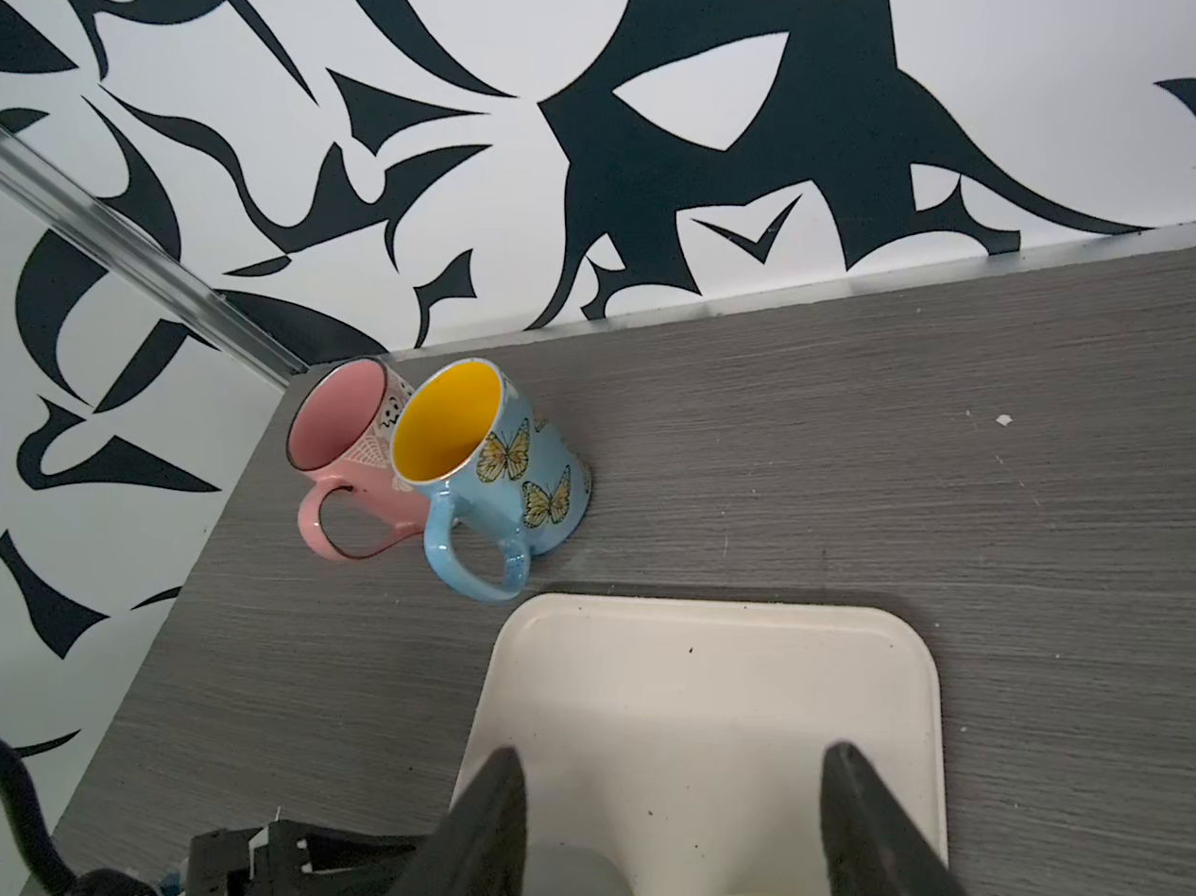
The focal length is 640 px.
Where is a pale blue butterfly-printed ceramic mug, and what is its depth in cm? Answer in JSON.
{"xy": [484, 457], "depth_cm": 37.0}
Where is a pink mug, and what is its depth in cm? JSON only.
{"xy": [358, 390], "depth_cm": 46.0}
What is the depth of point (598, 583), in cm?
42.5
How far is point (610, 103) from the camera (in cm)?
42.7
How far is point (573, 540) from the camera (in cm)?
45.1
